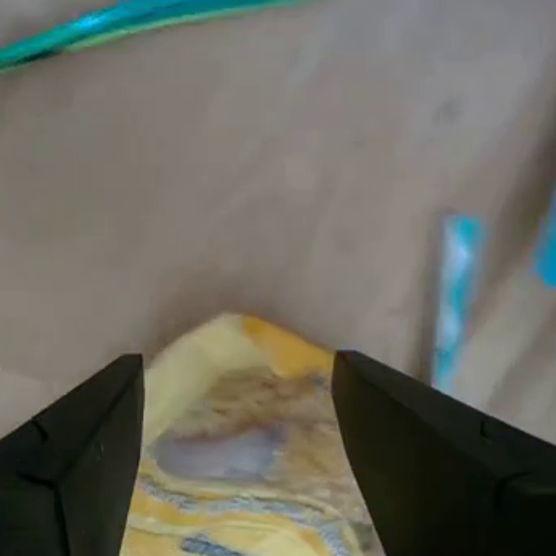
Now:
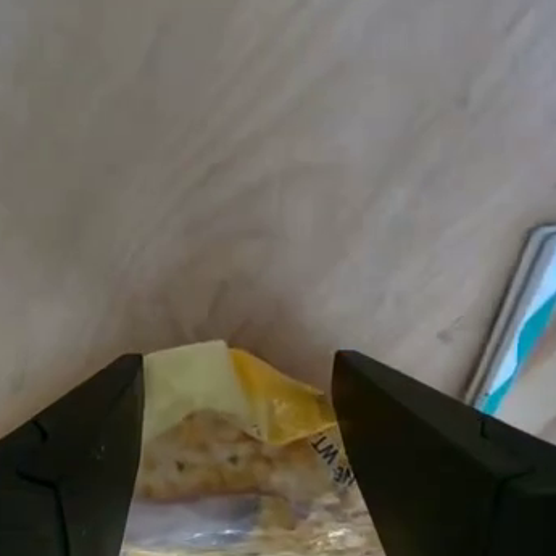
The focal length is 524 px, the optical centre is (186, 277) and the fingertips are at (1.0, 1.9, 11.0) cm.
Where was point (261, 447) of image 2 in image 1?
[278, 390]
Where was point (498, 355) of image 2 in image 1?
[440, 322]
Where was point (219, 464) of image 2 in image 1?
[249, 407]
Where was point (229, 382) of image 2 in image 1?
[246, 345]
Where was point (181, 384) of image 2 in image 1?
[213, 352]
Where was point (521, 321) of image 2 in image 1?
[448, 289]
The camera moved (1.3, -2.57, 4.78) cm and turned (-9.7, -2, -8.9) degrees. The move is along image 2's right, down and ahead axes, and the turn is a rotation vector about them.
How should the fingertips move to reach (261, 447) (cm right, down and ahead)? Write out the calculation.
Same point in image 1: (278, 390)
Lens distortion: small
Corrected for the turn = (278, 390) rotated by (9.7, 2, 8.9) degrees = (283, 314)
Parallax in y = 314 - 447 = -133 px
Pixels from centre = 314 - 277 = 37 px
Depth = (focal length * move down - pixels from centre * move ahead) / parallax = (524 * (-2.57) - 37 * 4.78) / (-133) = (-1346.68 - 176.86) / (-133) = -1523.54 / (-133) = 11.5 cm
Right of the camera = (x - centre x) * depth / focal length = (261 - 186) * 11.5 / 524 = 1.6 cm
Down from the camera = (y - centre y) * depth / focal length = (447 - 277) * 11.5 / 524 = 3.7 cm
Offset = (right, down, depth) - fingertips = (1.6, 3.7, 11.5) - (1.0, 1.9, 11.0) = (0.6, 1.8, 0.5) cm
Would closing now pinch that exact spot? no
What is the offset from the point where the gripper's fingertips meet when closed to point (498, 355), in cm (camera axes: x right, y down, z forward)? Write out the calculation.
Same point in image 1: (440, 322)
Lens distortion: small
Corrected for the turn = (440, 322) rotated by (9.7, 2, 8.9) degrees = (458, 274)
Parallax in y = 274 - 355 = -81 px
Pixels from centre = 274 - 277 = -3 px
Depth = (focal length * move down - pixels from centre * move ahead) / parallax = (524 * (-2.57) - (-3) * 4.78) / (-81) = (-1346.68 - (-14.34)) / (-81) = -1332.34 / (-81) = 16.4 cm
Right of the camera = (x - centre x) * depth / focal length = (498 - 186) * 16.4 / 524 = 9.8 cm
Down from the camera = (y - centre y) * depth / focal length = (355 - 277) * 16.4 / 524 = 2.4 cm
Offset = (right, down, depth) - fingertips = (9.8, 2.4, 16.4) - (1.0, 1.9, 11.0) = (8.8, 0.5, 5.4) cm
Would closing now pinch that exact spot? no
